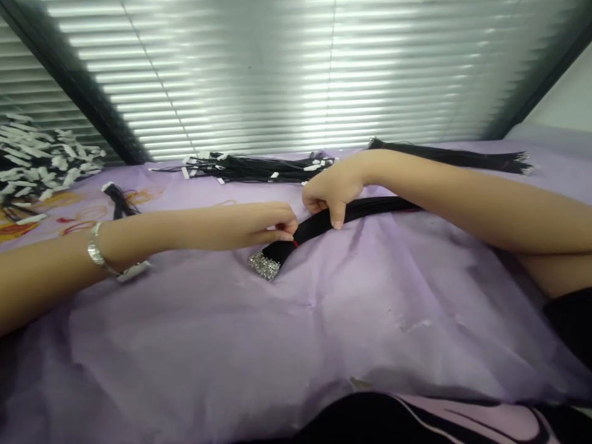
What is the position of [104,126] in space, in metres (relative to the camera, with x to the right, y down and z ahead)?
(-0.449, -0.299, 0.450)

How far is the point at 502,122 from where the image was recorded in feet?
1.83

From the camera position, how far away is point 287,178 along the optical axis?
1.286ft

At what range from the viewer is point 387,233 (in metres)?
0.23

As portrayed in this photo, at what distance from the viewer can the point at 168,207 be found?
32.0cm

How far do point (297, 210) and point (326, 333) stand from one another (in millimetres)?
209

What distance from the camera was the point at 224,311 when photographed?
6.53 inches

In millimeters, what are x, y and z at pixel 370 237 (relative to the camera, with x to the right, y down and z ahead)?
(88, 24, 230)

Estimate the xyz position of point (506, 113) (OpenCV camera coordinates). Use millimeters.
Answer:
(585, -402, 541)

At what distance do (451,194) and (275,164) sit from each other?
0.35m

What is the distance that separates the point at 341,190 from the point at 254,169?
278 millimetres

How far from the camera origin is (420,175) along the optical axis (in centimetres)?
17.5

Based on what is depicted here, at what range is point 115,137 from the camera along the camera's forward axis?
18.81 inches

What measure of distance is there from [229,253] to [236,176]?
260 millimetres

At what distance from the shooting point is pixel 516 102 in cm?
51.7

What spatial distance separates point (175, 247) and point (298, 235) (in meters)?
0.12

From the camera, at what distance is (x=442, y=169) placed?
0.17 metres
